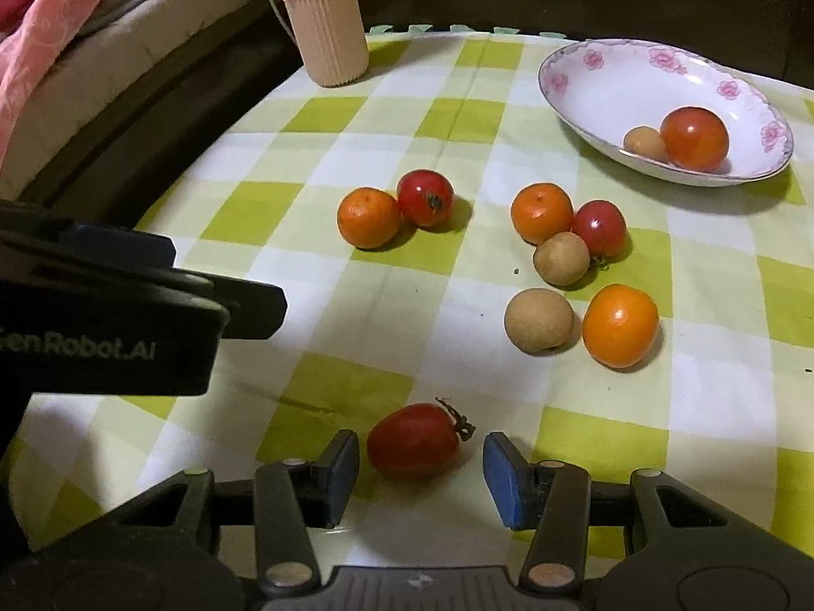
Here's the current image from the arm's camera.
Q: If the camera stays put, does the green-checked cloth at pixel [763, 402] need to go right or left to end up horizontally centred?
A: left
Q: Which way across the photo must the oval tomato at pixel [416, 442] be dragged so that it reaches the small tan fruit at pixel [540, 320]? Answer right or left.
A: right
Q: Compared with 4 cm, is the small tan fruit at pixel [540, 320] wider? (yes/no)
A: no
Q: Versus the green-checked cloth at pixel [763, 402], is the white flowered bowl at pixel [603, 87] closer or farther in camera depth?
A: farther
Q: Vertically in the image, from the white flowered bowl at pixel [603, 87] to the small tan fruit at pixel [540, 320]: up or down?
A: down
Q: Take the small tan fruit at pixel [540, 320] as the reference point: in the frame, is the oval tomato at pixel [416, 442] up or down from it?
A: down
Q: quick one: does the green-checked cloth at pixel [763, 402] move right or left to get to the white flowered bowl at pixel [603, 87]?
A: left
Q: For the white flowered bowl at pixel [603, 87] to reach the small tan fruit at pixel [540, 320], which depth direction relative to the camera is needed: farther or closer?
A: closer
